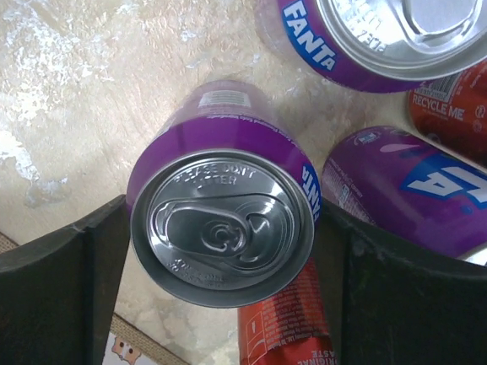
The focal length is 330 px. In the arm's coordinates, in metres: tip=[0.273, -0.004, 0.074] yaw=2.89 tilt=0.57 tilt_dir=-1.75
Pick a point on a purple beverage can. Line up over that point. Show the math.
Purple beverage can: pixel (223, 191)
Going straight down, the gripper lands at: (219, 202)
Offset right in the image ≈ 0.005 m
Offset up in the image ≈ 0.026 m
Image right, in the arm's axes = (cos(yaw), sin(yaw)) = (cos(2.89), sin(2.89)) = (-0.969, 0.249)
Image up, in the arm's axes = (-sin(yaw), cos(yaw)) = (-0.249, -0.969)
Move = offset right * image right + offset up * image up = 0.005 * (-0.969, 0.249) + 0.026 * (-0.249, -0.969) = (-0.011, -0.024) m
New position = tip + move = (0.273, -0.004) + (-0.011, -0.024) = (0.262, -0.028) m
Length of the move = sqrt((-0.011)^2 + (-0.024)^2) = 0.026 m
Already lined up (within 0.02 m)? 0.026 >= 0.02, so no
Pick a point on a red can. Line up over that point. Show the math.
Red can: pixel (281, 329)
Going straight down, the gripper lands at: (219, 202)
Offset right in the image ≈ 0.027 m
Offset up in the image ≈ -0.047 m
Image right, in the arm's axes = (cos(yaw), sin(yaw)) = (cos(2.89), sin(2.89)) = (-0.969, 0.249)
Image up, in the arm's axes = (-sin(yaw), cos(yaw)) = (-0.249, -0.969)
Move = offset right * image right + offset up * image up = 0.027 * (-0.969, 0.249) + (-0.047) * (-0.249, -0.969) = (-0.014, 0.052) m
New position = tip + move = (0.273, -0.004) + (-0.014, 0.052) = (0.259, 0.048) m
Length of the move = sqrt((-0.014)^2 + 0.052^2) = 0.054 m
Already lined up (within 0.02 m)? 0.054 >= 0.02, so no
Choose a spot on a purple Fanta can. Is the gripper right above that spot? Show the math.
Purple Fanta can: pixel (377, 25)
Going straight down, the gripper lands at: (219, 202)
Offset right in the image ≈ 0.041 m
Offset up in the image ≈ 0.069 m
Image right, in the arm's axes = (cos(yaw), sin(yaw)) = (cos(2.89), sin(2.89)) = (-0.969, 0.249)
Image up, in the arm's axes = (-sin(yaw), cos(yaw)) = (-0.249, -0.969)
Move = offset right * image right + offset up * image up = 0.041 * (-0.969, 0.249) + 0.069 * (-0.249, -0.969) = (-0.057, -0.057) m
New position = tip + move = (0.273, -0.004) + (-0.057, -0.057) = (0.216, -0.061) m
Length of the move = sqrt((-0.057)^2 + (-0.057)^2) = 0.081 m
Lined up (within 0.02 m)? 0.081 >= 0.02, so no
